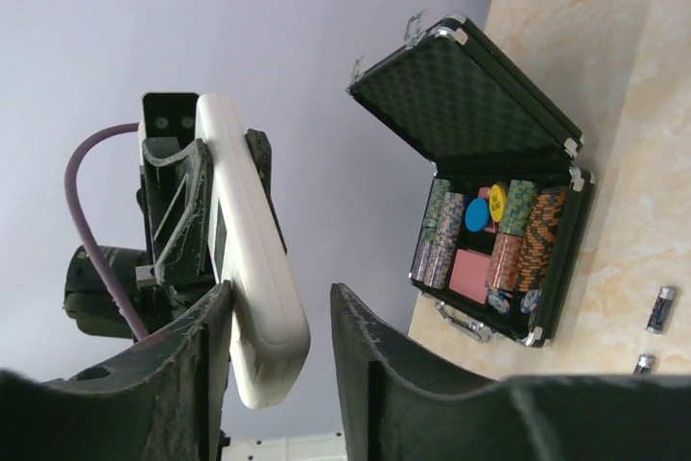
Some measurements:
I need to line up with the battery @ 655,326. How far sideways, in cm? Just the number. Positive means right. +32.8
